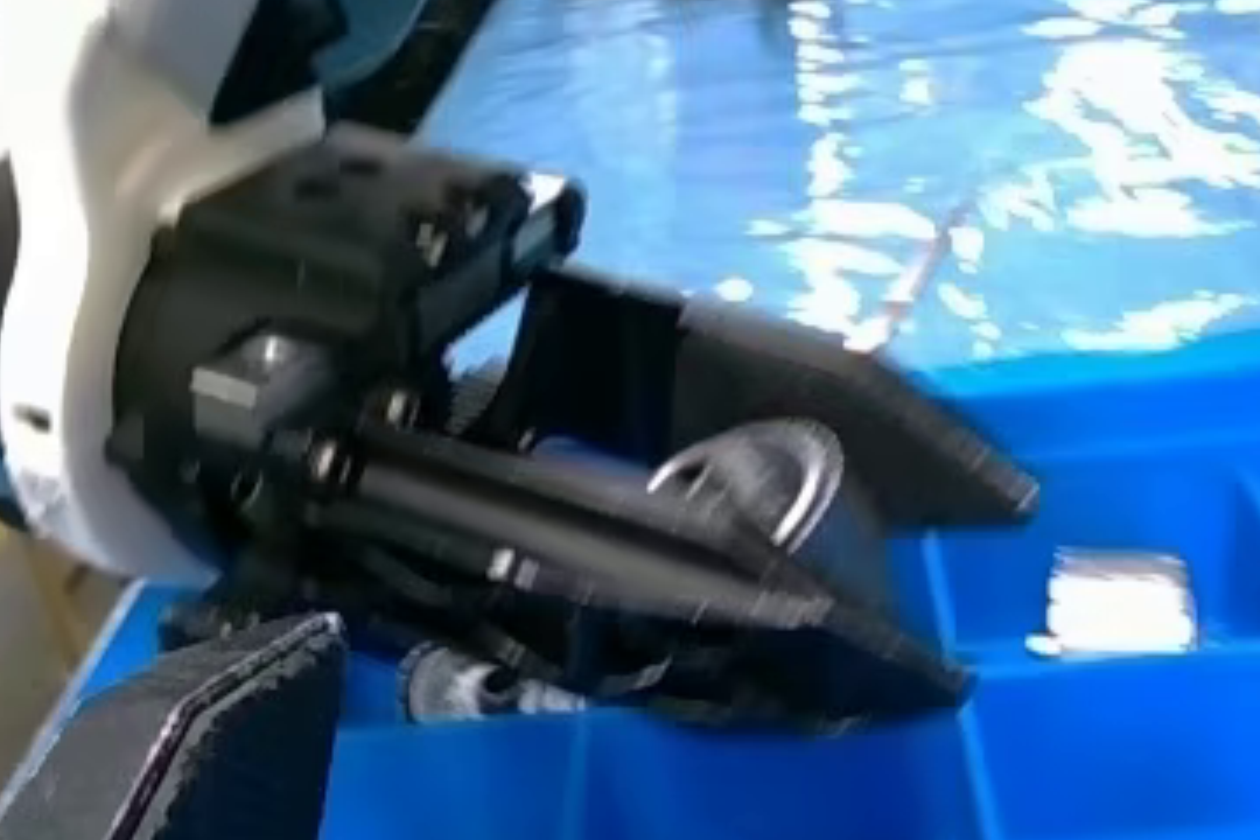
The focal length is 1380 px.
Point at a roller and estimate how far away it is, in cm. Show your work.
Pixel: (1114, 603)
Edges: (1048, 605), (1195, 605)
Span in pixels = 1195 - 1048 = 147 px
Actual span: about 2.2 cm
Depth = focal length * actual span / span in pixels = 1380 * 2.2 / 147 = 20.7 cm
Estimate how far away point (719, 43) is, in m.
0.696
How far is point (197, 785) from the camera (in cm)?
7.5
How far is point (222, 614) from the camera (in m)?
0.168
